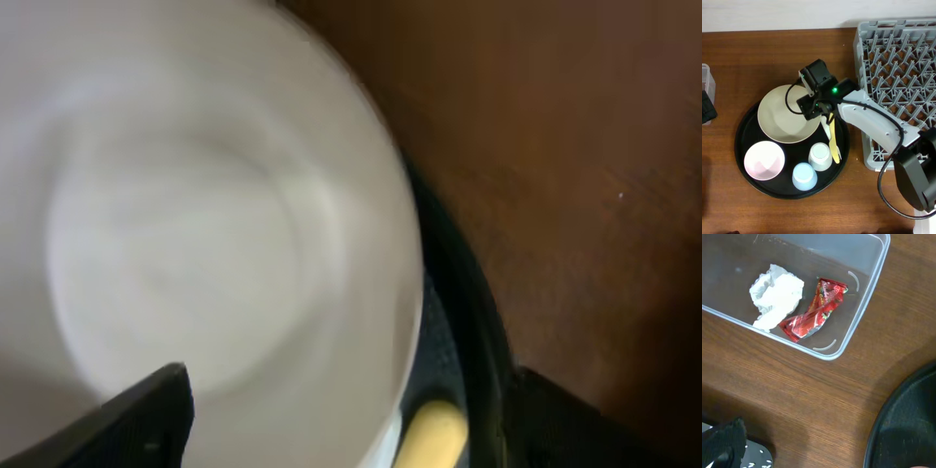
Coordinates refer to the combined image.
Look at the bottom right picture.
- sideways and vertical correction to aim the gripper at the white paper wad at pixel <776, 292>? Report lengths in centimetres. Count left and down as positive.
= [+10.7, -1.4]
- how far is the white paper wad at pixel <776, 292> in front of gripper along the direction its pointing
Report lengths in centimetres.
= 24.6
